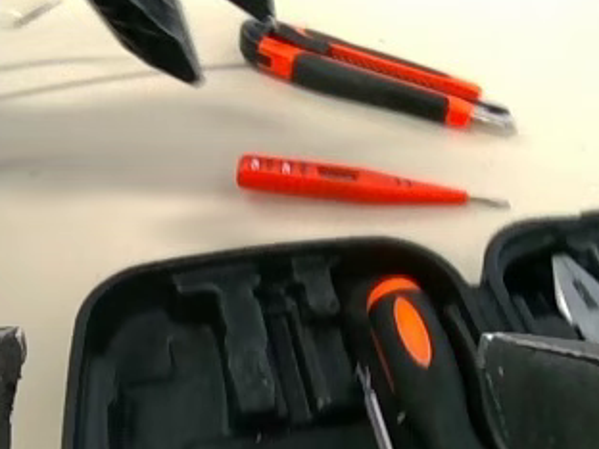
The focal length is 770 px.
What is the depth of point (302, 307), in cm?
28.2
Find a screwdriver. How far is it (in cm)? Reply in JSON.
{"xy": [411, 340], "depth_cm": 26.1}
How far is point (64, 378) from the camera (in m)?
0.284
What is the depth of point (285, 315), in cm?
28.1
